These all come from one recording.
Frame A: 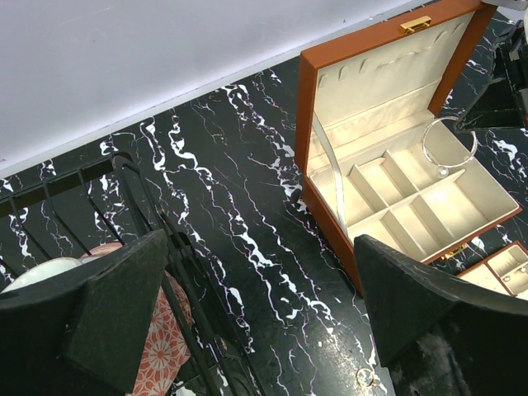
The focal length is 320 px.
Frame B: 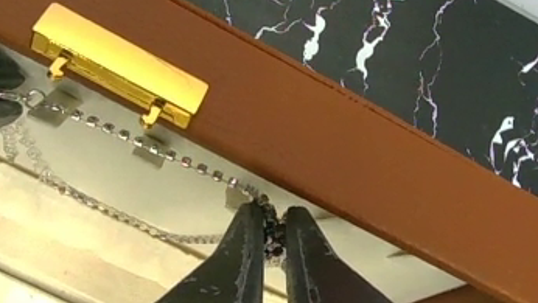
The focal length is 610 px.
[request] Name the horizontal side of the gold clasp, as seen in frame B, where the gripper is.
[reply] right
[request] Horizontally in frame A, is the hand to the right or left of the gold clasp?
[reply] left
